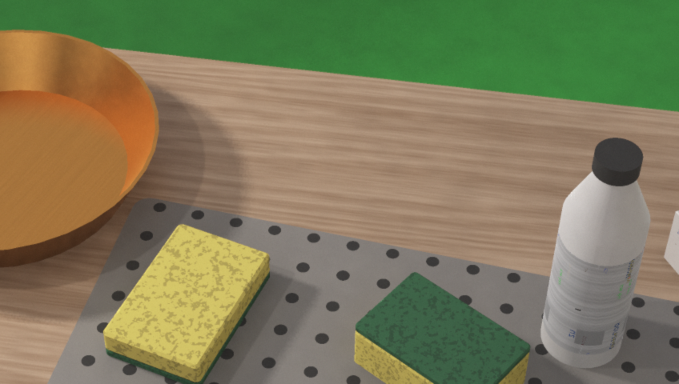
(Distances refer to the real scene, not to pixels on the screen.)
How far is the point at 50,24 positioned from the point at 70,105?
1.292 meters

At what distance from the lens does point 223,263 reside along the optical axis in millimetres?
1069

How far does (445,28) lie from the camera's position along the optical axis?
2471mm

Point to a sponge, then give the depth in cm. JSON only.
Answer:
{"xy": [435, 340], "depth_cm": 100.4}

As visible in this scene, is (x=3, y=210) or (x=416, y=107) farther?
(x=416, y=107)

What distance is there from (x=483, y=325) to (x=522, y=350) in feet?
0.107

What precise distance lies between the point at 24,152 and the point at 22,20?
1.347 meters

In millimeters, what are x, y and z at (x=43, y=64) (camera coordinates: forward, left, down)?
(1218, 239, -103)

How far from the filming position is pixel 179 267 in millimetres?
1066

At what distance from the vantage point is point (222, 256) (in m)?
1.074

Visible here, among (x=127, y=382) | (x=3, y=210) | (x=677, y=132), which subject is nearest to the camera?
(x=127, y=382)

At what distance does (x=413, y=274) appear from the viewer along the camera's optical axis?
1.043 m

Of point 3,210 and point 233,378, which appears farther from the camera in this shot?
point 3,210

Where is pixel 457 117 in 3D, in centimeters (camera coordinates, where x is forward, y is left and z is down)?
(121.6, -9.5, -6.1)

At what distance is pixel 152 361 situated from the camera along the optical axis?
3.352ft

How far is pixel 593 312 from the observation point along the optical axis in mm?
997

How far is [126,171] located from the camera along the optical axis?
3.811 ft

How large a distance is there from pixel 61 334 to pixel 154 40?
1430 millimetres
